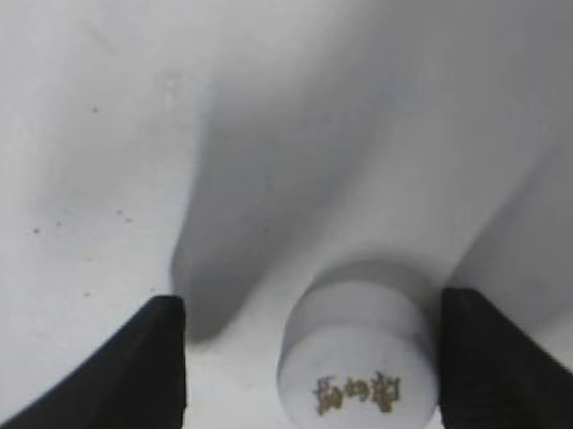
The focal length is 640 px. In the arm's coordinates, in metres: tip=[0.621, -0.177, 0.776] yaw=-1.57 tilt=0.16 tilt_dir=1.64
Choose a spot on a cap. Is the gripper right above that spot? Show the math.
Cap: pixel (359, 370)
Spot straight below the gripper: (313, 337)
Gap right in the picture ≈ 0.009 m
Gap up in the picture ≈ 0.004 m
Picture right, in the arm's axes = (cos(yaw), sin(yaw)) = (cos(-1.57), sin(-1.57)) = (0.001, -1.000)
Picture up, in the arm's axes = (-sin(yaw), cos(yaw)) = (1.000, 0.001)
Move = gap right × picture right + gap up × picture up = 0.009 × (0.001, -1.000) + 0.004 × (1.000, 0.001) = (0.004, -0.009) m
Target = tip + move = (0.621, -0.177) + (0.004, -0.009) = (0.625, -0.186) m
Distance to move = √(0.004² + (-0.009)²) = 0.010 m
Lined up (within 0.02 m)? 0.010 < 0.02, so yes
